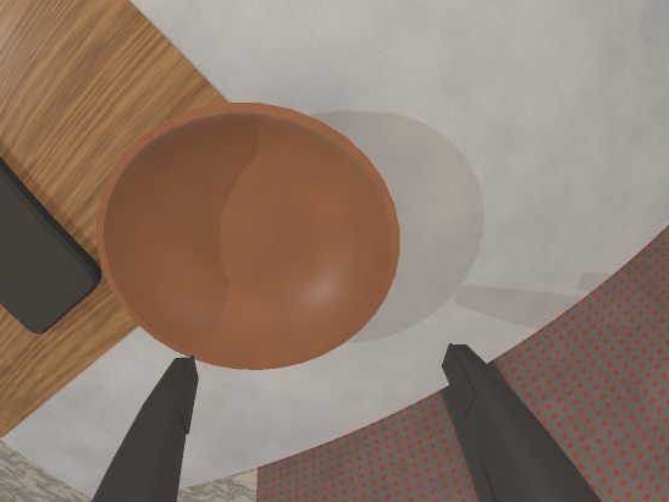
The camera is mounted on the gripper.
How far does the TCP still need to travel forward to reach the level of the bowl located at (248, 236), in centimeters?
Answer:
approximately 6.4 centimeters
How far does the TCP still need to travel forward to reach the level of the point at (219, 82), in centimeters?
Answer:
approximately 6.9 centimeters
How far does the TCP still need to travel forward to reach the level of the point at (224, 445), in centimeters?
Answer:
approximately 6.9 centimeters
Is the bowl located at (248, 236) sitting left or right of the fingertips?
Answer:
left
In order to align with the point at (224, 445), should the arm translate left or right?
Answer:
left
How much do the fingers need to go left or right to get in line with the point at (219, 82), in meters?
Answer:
0.033 meters to the left
